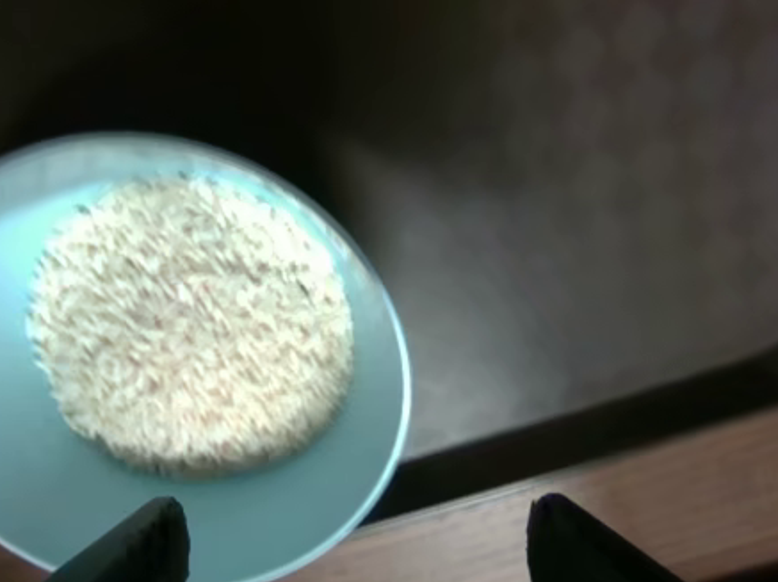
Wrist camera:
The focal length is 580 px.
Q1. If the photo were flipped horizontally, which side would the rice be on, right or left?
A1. right

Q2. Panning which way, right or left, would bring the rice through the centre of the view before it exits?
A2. left

